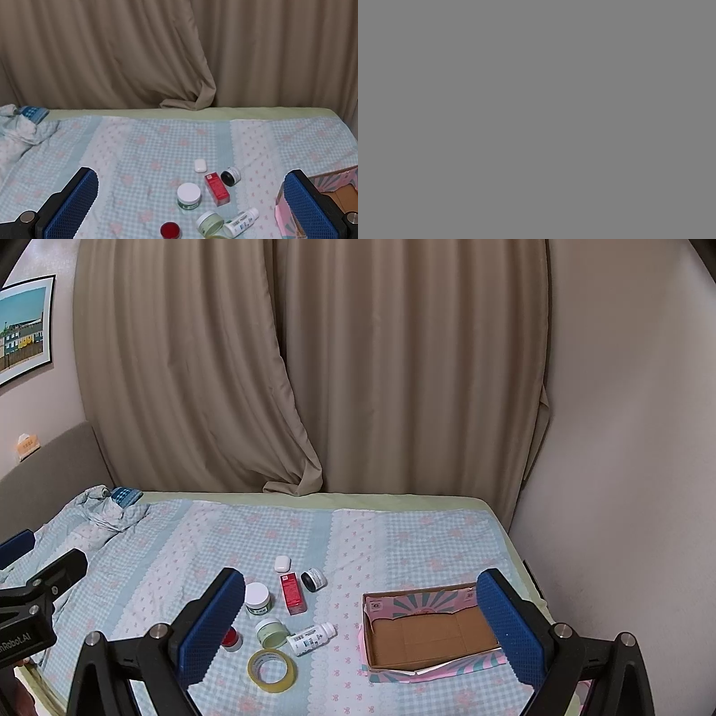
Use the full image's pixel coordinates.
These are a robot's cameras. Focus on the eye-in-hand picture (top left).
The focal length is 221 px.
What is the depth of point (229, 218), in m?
0.62
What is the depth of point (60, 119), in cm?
110.2
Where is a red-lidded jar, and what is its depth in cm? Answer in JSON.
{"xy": [170, 232], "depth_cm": 54.4}
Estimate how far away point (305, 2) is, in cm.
80.6
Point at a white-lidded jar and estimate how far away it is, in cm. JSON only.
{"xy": [189, 194], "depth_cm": 65.8}
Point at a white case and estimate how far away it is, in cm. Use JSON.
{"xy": [199, 165], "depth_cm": 81.4}
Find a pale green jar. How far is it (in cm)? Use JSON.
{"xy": [210, 222], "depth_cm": 55.3}
